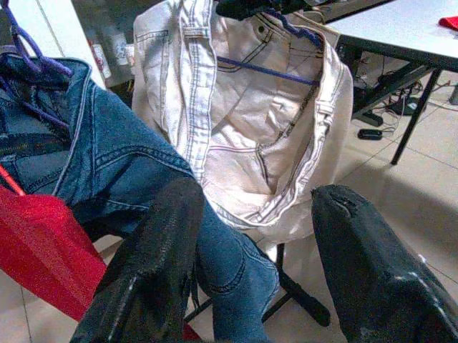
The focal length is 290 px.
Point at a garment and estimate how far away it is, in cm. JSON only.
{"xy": [260, 137], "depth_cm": 47.3}
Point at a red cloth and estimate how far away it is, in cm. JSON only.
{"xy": [444, 21], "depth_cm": 55.9}
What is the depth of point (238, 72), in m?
0.44
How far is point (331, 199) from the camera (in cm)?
8.5
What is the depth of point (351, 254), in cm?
7.1
